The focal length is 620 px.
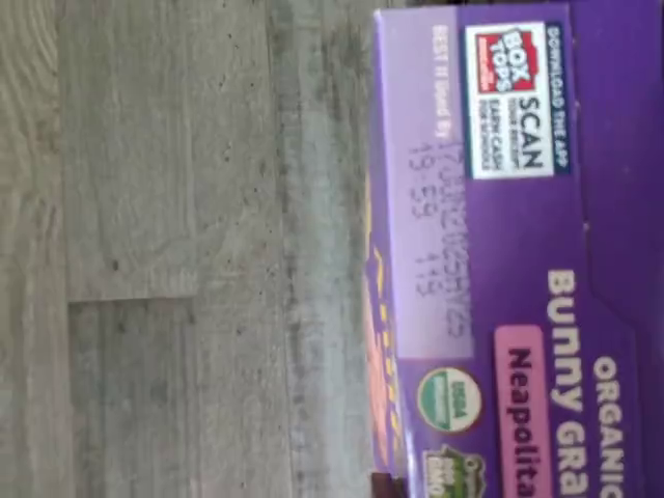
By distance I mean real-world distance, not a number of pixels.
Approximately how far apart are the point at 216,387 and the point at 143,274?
91 millimetres

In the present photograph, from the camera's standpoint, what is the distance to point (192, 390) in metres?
0.421

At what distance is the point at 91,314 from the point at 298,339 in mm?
138

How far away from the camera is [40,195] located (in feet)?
1.379

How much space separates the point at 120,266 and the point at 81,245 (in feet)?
0.096

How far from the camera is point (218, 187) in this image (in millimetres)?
430

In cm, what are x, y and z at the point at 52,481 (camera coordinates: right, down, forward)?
(-18.9, 14.5, 41.1)

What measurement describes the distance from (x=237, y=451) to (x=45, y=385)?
0.437 ft

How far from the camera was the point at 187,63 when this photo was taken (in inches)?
17.01

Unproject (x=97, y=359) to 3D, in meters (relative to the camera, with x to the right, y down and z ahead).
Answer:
(-0.162, 0.066, 0.418)

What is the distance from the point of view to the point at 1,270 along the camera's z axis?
416 millimetres

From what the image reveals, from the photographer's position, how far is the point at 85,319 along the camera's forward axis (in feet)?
1.373

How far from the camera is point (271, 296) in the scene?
42.9 cm

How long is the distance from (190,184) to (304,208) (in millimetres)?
79

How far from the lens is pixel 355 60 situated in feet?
1.452

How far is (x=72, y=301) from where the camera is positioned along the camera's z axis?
1.372 feet

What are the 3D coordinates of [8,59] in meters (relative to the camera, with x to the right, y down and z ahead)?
(-0.223, -0.135, 0.422)

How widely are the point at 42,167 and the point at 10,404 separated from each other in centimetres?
15.7
